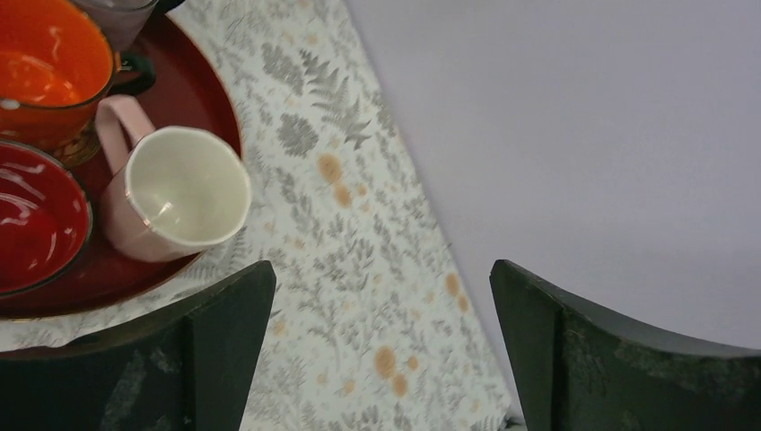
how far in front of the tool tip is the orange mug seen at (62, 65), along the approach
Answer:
about 190 millimeters
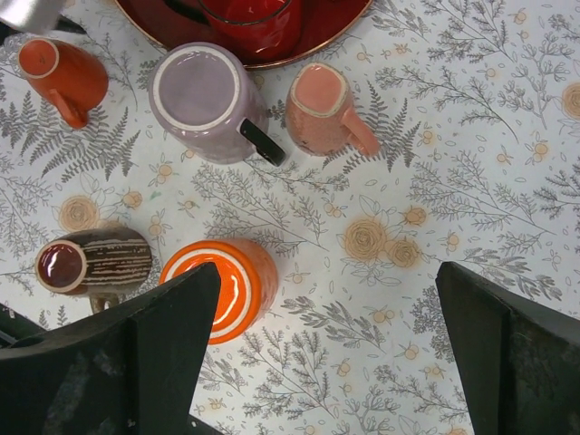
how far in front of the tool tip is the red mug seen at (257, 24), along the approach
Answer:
about 249 millimeters
